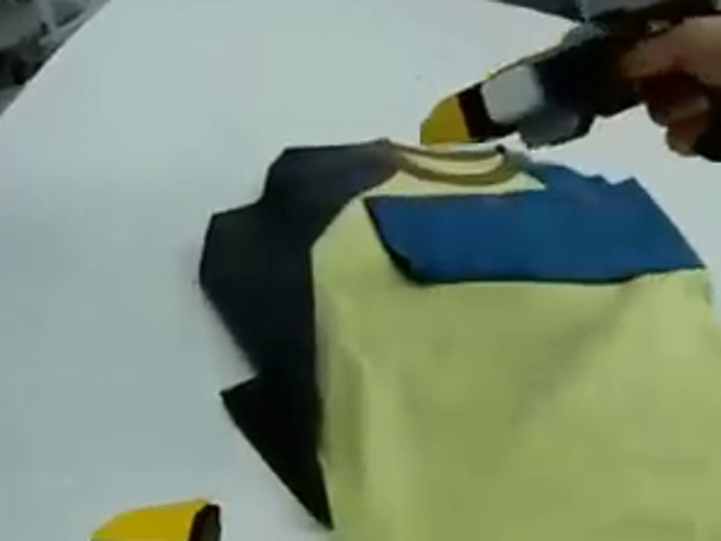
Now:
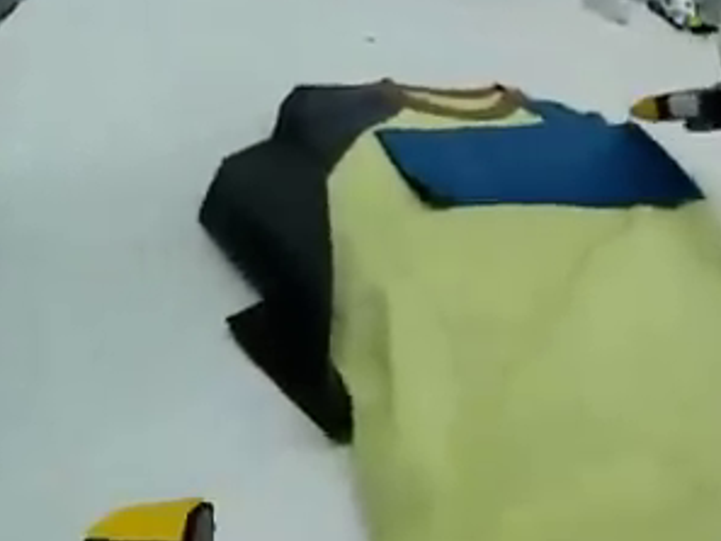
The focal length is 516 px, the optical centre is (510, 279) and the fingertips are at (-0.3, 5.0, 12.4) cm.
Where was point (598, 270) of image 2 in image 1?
[583, 347]
